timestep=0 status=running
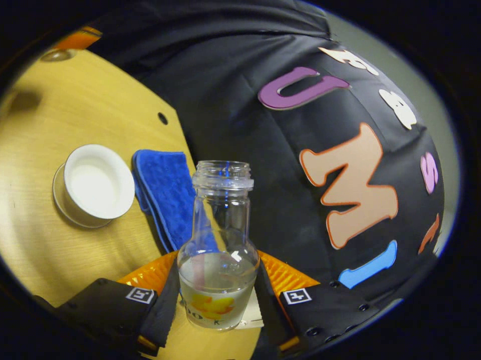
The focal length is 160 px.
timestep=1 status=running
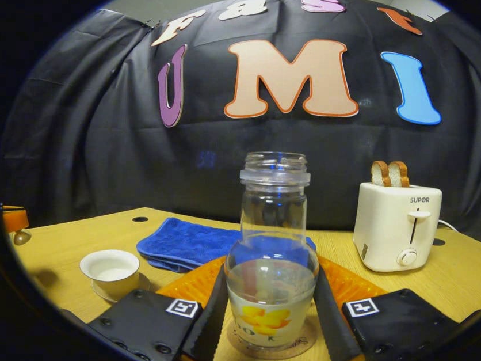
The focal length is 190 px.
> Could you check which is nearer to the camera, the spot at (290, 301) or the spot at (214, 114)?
the spot at (290, 301)
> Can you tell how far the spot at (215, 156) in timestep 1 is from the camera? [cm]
56.0cm
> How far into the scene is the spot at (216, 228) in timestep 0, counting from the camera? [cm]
9.4cm
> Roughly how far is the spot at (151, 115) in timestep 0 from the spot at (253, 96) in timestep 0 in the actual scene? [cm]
37.1cm
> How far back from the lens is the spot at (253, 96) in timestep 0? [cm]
51.4cm
